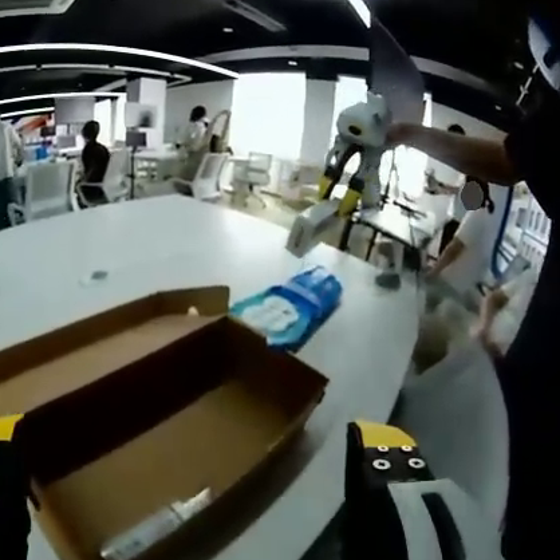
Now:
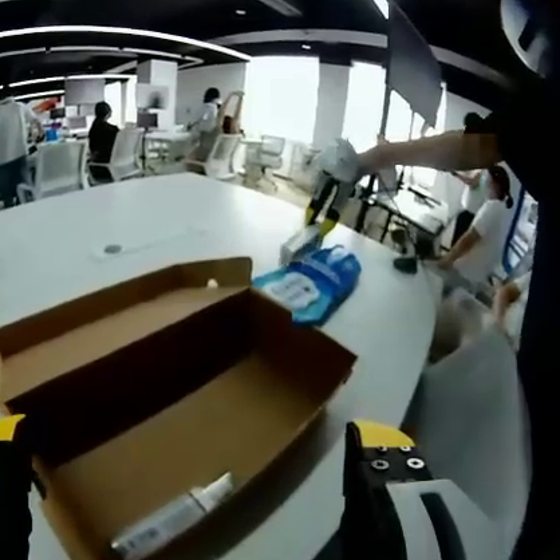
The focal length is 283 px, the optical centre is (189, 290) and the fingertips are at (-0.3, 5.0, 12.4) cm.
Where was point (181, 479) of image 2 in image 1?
[164, 494]
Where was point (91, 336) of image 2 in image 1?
[80, 362]
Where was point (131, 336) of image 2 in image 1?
[117, 363]
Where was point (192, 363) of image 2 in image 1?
[174, 387]
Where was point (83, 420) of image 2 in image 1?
[73, 440]
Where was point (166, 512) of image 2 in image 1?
[149, 524]
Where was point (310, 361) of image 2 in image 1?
[284, 383]
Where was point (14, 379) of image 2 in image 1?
[8, 403]
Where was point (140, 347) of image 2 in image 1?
[125, 373]
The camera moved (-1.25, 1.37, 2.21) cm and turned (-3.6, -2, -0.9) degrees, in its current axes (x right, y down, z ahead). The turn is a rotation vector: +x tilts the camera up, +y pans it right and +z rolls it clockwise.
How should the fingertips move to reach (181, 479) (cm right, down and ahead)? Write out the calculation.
Match in image 1: (164, 494)
Lens distortion: too large to triangulate
Estimated depth ~ 22.2 cm
Right of the camera ~ -0.7 cm
Down from the camera ~ 17.6 cm
Offset = (right, down, depth) - fingertips = (-0.7, 17.6, 22.2) - (-0.3, 5.0, 12.4) = (-0.4, 12.6, 9.8) cm
Between the fingers? no
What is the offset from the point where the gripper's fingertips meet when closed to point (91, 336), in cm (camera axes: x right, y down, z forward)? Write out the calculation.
Match in image 1: (80, 362)
Lens distortion: small
With the camera's turn undone = (80, 362) rotated by (3.6, 2, 0.9) degrees = (92, 341)
Disparity in y = 341 - 336 = 5 px, too small to triangulate
Estimated depth ~ 30.3 cm
Right of the camera ~ -11.0 cm
Down from the camera ~ 5.2 cm
Offset = (right, down, depth) - fingertips = (-11.0, 5.2, 30.3) - (-0.3, 5.0, 12.4) = (-10.7, 0.2, 17.9) cm
Between the fingers? no
